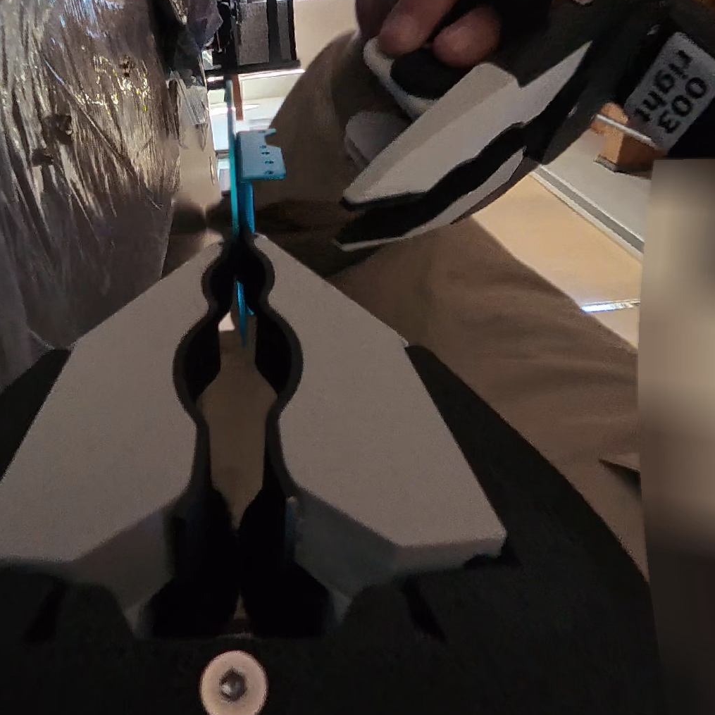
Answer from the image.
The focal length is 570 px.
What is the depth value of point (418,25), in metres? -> Approximately 0.194 metres
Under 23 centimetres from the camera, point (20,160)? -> Yes
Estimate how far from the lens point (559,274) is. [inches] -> Approximately 122.4 inches
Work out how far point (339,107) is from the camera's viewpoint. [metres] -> Approximately 0.280 metres
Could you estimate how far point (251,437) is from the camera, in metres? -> Approximately 0.390 metres
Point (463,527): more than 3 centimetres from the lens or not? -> Yes
